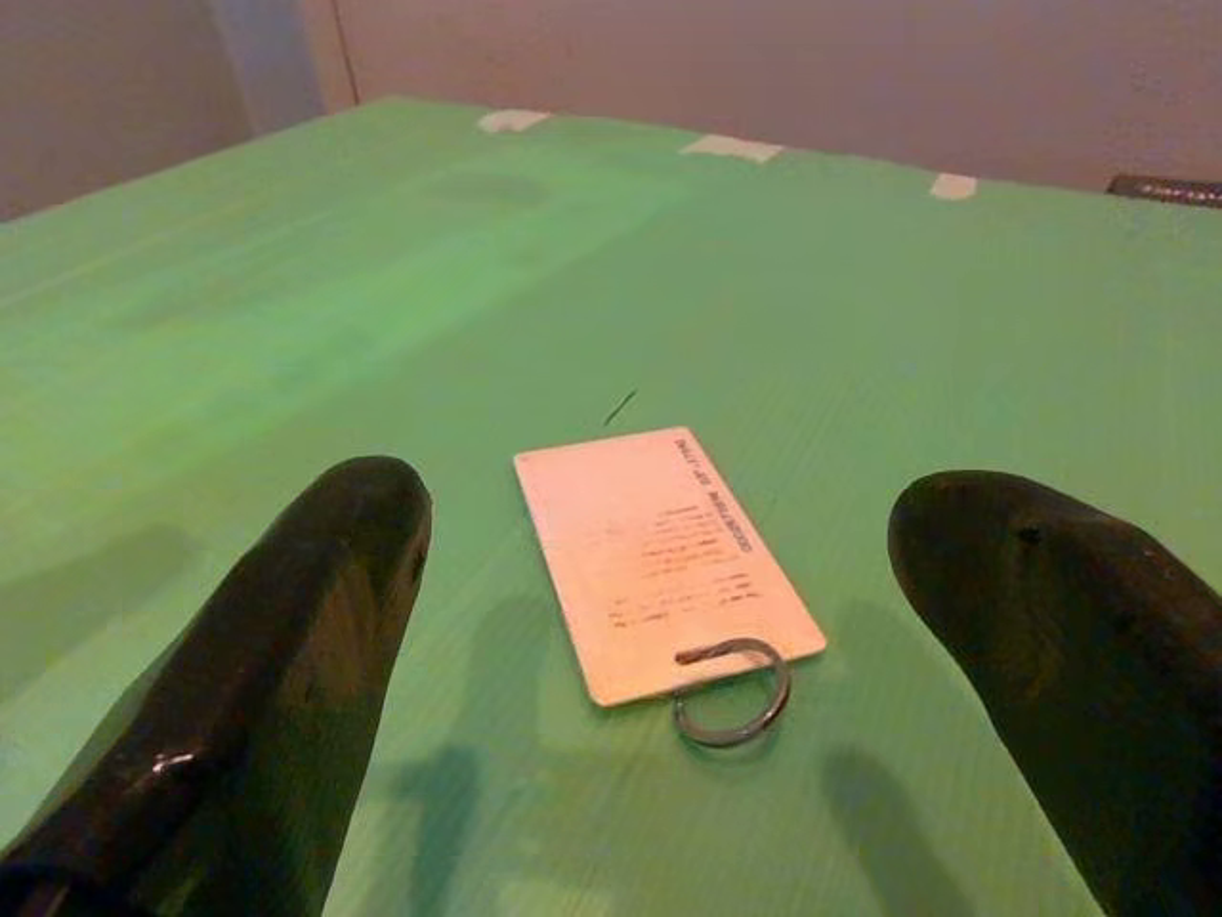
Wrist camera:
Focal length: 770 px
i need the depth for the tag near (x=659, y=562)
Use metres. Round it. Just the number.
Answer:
0.19
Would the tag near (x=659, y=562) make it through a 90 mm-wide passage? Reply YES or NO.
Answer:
YES
